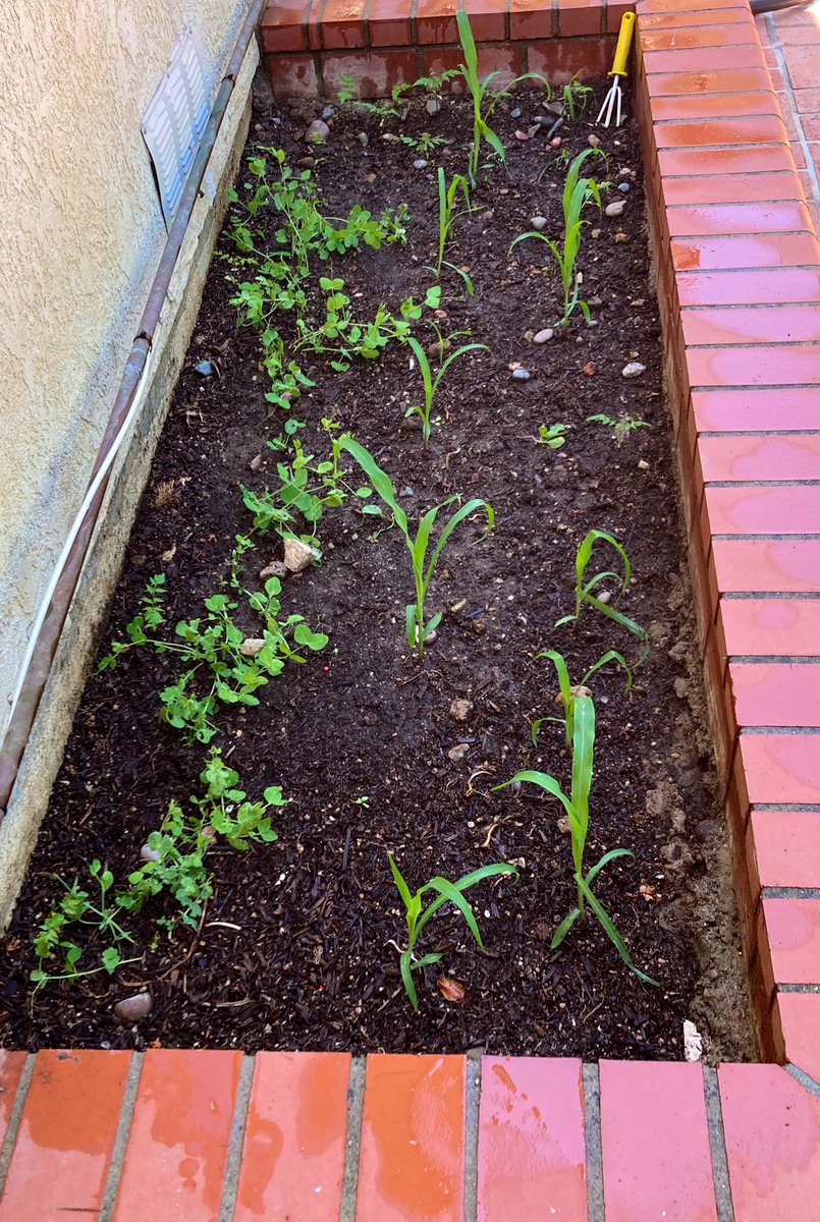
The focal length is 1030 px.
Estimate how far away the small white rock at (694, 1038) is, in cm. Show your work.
Edges: (691, 1021), (693, 1062)
True span ≈ 6.0 cm
Span in pixels = sqrt((693 - 691)^2 + (1062 - 1021)^2) = 41 px
Depth = focal length * true span / span in pixels = 1030 * 6.0 / 41 = 150.7 cm
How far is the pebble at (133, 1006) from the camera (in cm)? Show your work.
Edges: (113, 1014), (152, 1000)
True span ≈ 6.1 cm
Span in pixels = sqrt((152 - 113)^2 + (1014 - 1000)^2) = 41 px
Depth = focal length * true span / span in pixels = 1030 * 6.1 / 41 = 153.2 cm
